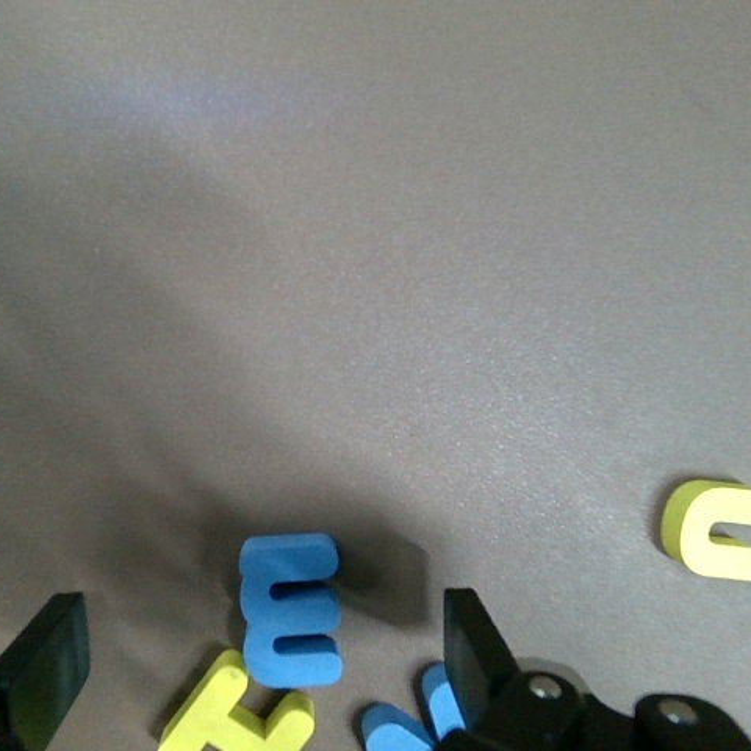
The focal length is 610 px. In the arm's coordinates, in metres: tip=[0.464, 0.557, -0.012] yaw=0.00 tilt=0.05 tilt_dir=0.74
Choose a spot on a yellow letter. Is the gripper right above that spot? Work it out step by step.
Yellow letter: at (237, 717)
Spot straight below the gripper: (267, 598)
Error right in the picture ≈ -0.008 m
Error up in the picture ≈ -0.024 m
Picture right, in the arm's axes = (cos(yaw), sin(yaw)) = (cos(0.00), sin(0.00)) = (1.000, 0.000)
Picture up, in the arm's axes = (-sin(yaw), cos(yaw)) = (0.000, 1.000)
Move = error right × picture right + error up × picture up = -0.008 × (1.000, 0.000) + (-0.024) × (0.000, 1.000) = (-0.008, -0.024) m
Target = tip + move = (0.464, 0.557) + (-0.008, -0.024) = (0.456, 0.533) m
Distance to move = √((-0.008)² + (-0.024)²) = 0.025 m
Lined up (within 0.02 m)? 0.025 ≥ 0.02, so no
